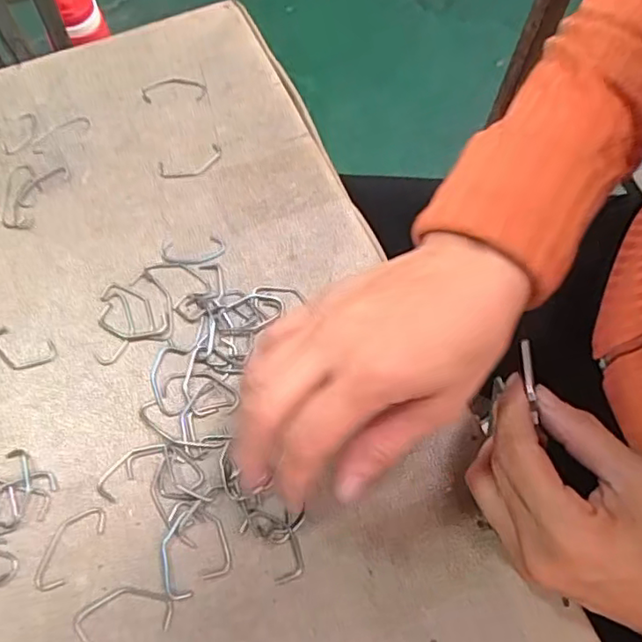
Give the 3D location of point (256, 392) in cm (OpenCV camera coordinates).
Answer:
(-2.7, 3.1, 25.1)

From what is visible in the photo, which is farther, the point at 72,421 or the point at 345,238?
the point at 345,238

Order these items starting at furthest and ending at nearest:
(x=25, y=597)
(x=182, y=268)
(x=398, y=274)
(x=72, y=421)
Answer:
(x=182, y=268)
(x=72, y=421)
(x=25, y=597)
(x=398, y=274)

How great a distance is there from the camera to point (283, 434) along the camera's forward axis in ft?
0.783

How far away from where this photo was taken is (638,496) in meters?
0.251

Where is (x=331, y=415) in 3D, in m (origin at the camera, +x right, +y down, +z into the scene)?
(0.004, 0.037, 0.232)

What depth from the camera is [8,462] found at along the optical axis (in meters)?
0.302

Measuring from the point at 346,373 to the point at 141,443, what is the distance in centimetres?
13.7

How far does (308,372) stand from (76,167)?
0.236 meters

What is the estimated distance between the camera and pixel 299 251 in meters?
0.362

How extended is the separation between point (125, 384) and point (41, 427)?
0.047 meters

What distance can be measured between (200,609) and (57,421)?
4.74 inches

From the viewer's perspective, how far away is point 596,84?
0.268 m

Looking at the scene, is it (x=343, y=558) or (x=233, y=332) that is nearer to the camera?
(x=343, y=558)

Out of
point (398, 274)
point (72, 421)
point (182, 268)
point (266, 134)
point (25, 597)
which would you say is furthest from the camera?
point (266, 134)

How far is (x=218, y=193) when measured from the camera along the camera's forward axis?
0.376m

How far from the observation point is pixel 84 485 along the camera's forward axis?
0.300m

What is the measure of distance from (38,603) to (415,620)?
0.177 metres

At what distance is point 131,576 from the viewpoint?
0.283 m

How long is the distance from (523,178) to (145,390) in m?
0.212

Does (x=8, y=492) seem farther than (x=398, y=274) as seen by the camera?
Yes

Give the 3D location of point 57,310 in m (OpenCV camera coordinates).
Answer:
(-0.149, -0.005, 0.340)

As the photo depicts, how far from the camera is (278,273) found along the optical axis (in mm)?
355
